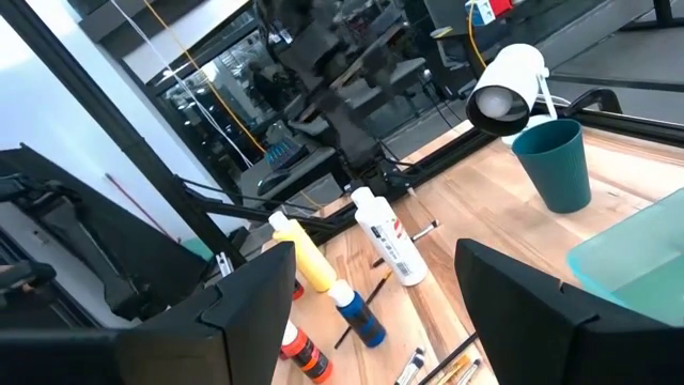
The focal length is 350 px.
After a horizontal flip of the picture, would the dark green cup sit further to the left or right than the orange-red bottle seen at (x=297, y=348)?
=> left
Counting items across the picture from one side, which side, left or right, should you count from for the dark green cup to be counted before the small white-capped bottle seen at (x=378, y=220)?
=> right
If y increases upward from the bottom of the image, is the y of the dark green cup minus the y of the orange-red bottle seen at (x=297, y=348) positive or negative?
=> positive
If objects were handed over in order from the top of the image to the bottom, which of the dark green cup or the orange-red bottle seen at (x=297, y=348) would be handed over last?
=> the orange-red bottle
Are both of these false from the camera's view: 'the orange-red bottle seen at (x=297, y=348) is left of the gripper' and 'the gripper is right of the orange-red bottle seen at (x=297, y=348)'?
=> no
